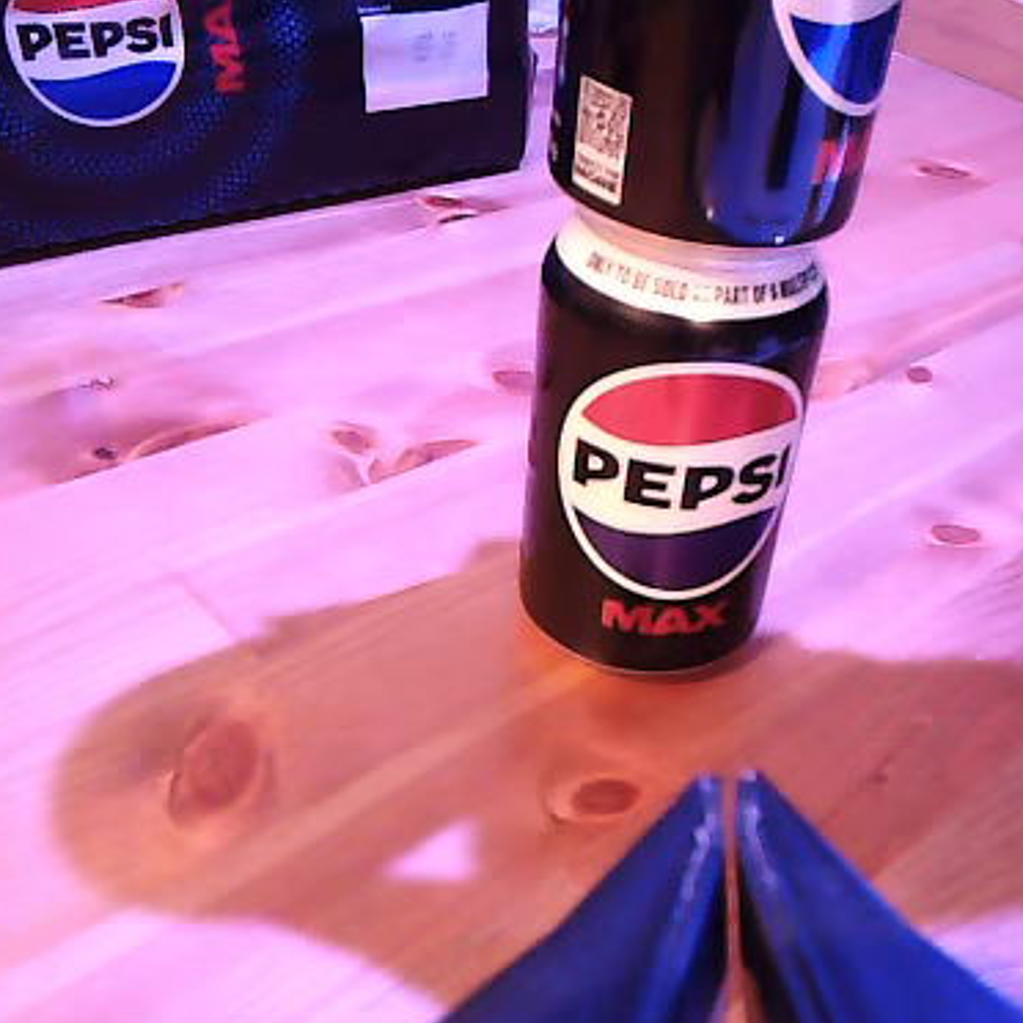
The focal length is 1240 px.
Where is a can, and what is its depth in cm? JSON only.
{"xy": [677, 347], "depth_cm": 24.9}
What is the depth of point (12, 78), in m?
0.410
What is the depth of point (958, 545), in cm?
38.7
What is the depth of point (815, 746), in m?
0.308
